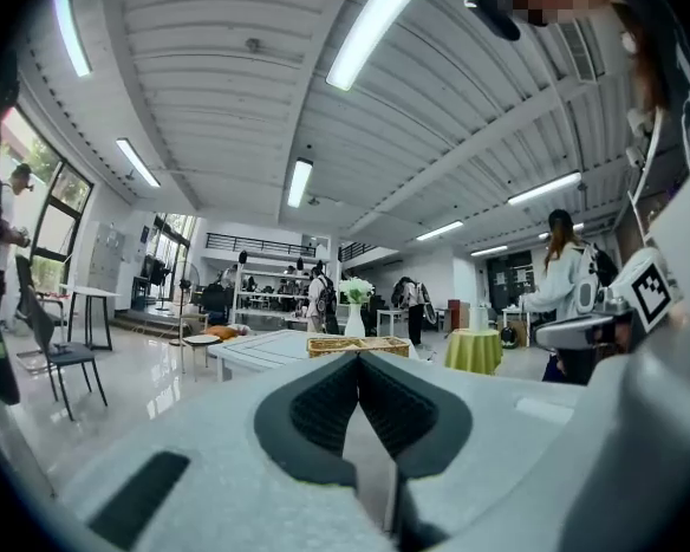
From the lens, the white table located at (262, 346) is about 72 centimeters away.
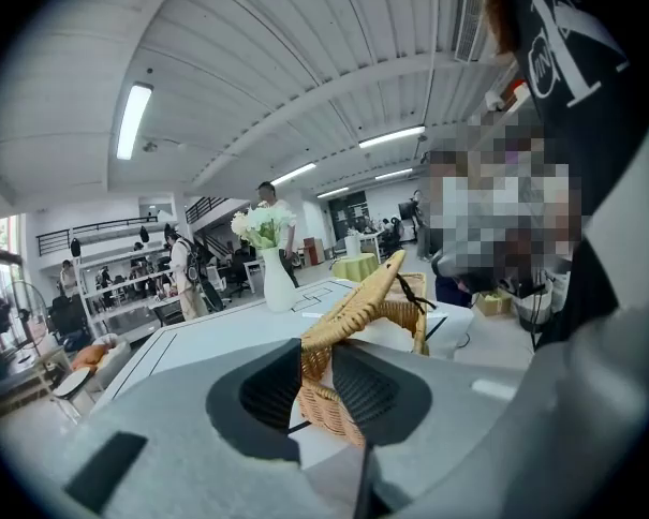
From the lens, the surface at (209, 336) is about 37 centimeters away.
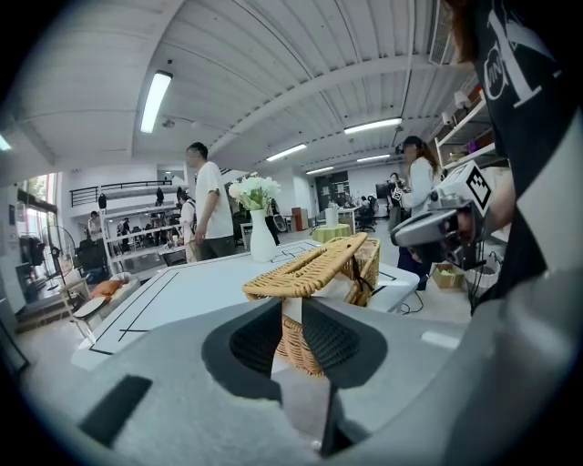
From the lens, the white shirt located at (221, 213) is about 108 centimeters away.
